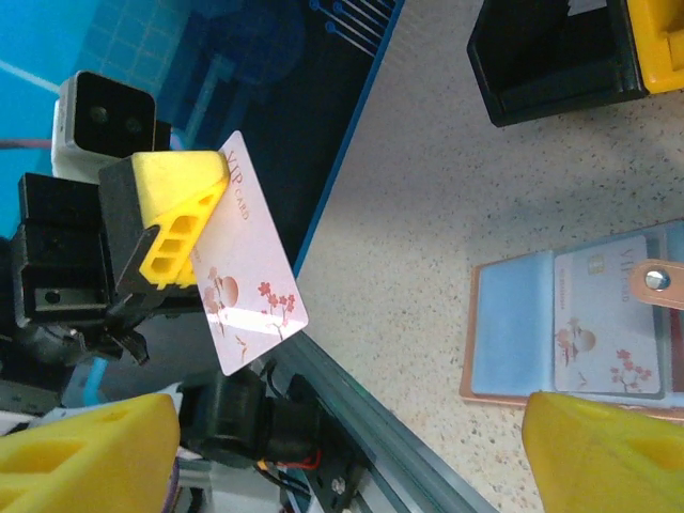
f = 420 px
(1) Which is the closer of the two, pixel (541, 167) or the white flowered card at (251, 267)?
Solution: The white flowered card at (251, 267).
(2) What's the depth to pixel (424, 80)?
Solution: 547 mm.
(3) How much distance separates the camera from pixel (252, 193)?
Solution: 159 mm.
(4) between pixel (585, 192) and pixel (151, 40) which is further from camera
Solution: Pixel (151, 40).
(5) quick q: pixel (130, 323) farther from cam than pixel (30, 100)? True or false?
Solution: False.
